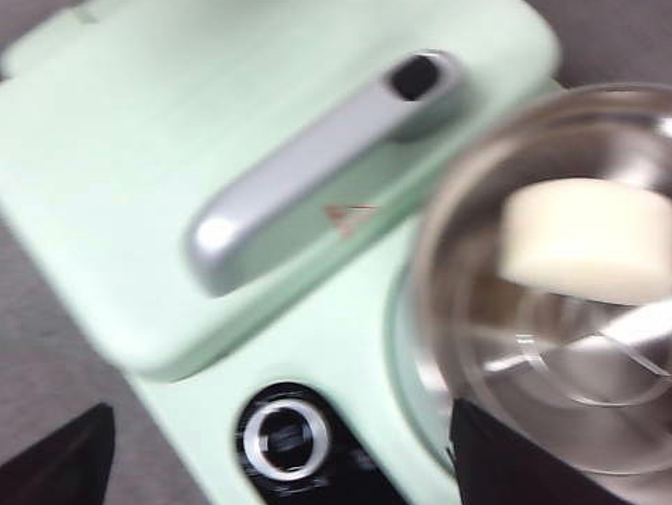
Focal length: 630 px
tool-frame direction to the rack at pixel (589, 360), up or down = Down
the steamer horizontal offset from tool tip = Right by 4.8 centimeters
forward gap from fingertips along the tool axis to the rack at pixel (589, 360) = 11.5 centimeters
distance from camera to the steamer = 21.2 centimeters
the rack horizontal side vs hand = Right
